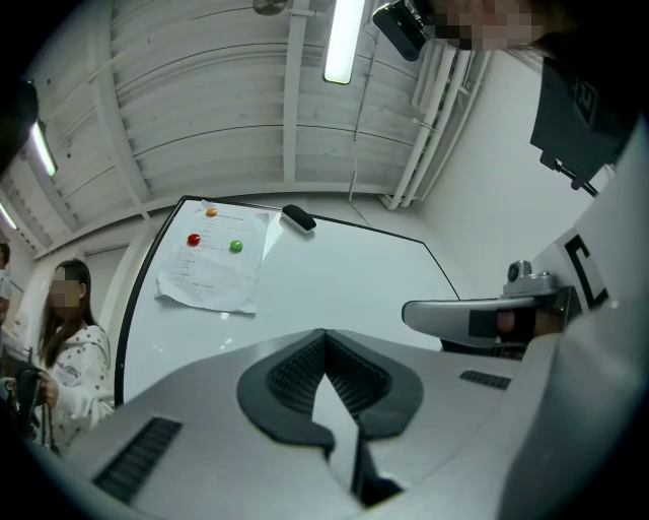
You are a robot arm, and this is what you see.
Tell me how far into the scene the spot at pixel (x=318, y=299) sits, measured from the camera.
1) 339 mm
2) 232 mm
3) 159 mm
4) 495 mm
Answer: 1)
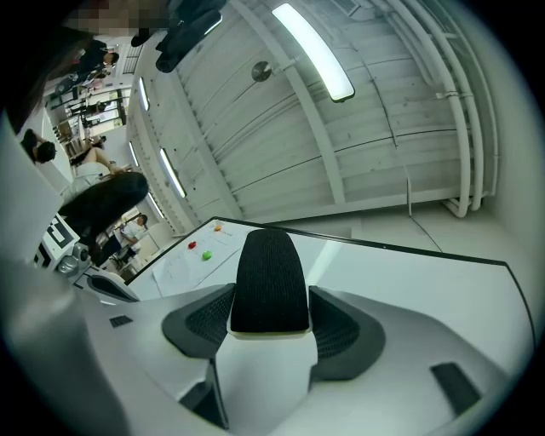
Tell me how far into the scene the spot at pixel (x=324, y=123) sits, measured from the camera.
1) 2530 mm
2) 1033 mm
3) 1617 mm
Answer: 2)
